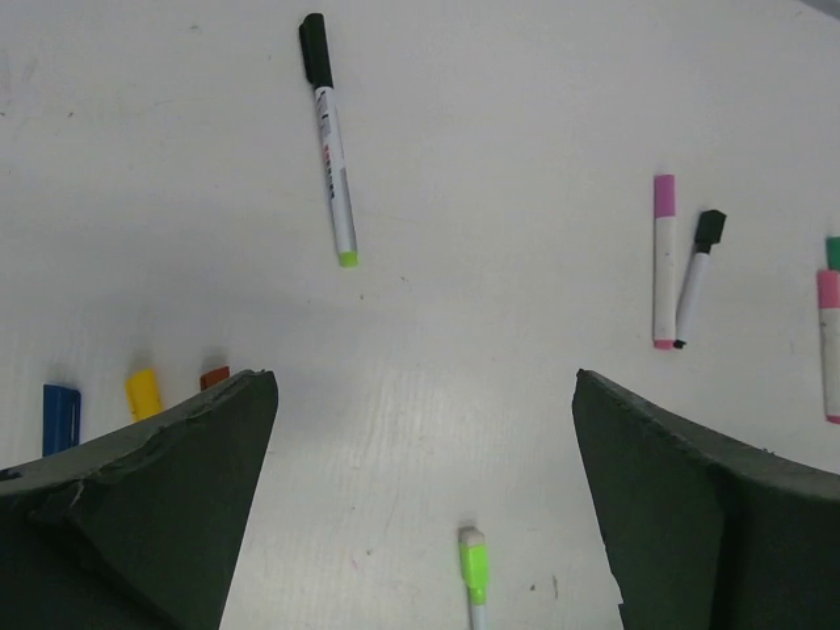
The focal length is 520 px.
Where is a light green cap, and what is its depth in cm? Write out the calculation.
Location: (474, 550)
Opposite edges: (471, 529), (478, 603)
Apparent span = sqrt((478 - 471)^2 + (603 - 529)^2) = 74 px
Physical span: about 4.4 cm
Distance from the camera = focal length * physical span / apparent span = 520 * 4.4 / 74 = 30.9 cm
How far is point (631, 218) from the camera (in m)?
0.356
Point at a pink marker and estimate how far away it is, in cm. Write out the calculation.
Location: (663, 183)
Opposite edges: (665, 175), (665, 349)
Apparent span = 349 - 175 = 174 px
Physical span: about 12.2 cm
Distance from the camera = focal length * physical span / apparent span = 520 * 12.2 / 174 = 36.5 cm
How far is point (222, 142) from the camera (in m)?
0.273
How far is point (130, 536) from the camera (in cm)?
7.9
